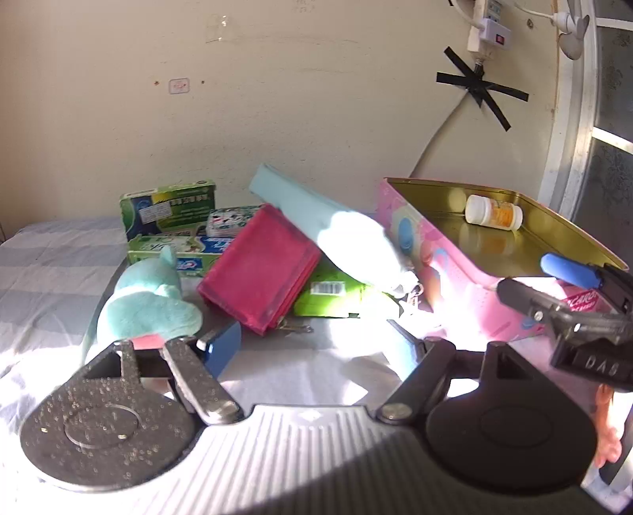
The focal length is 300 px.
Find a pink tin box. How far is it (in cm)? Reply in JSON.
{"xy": [455, 277], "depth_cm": 23.7}
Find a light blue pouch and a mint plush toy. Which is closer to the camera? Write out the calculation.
Light blue pouch: at (328, 226), depth ≈ 21.0 cm
Mint plush toy: at (150, 301), depth ≈ 16.9 cm
Compare the depths: 16.9 < 21.0
Closer to the camera: mint plush toy
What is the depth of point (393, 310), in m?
0.264
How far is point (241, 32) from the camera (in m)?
0.329
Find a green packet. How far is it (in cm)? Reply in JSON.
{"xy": [332, 293], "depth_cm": 26.6}
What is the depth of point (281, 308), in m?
0.234
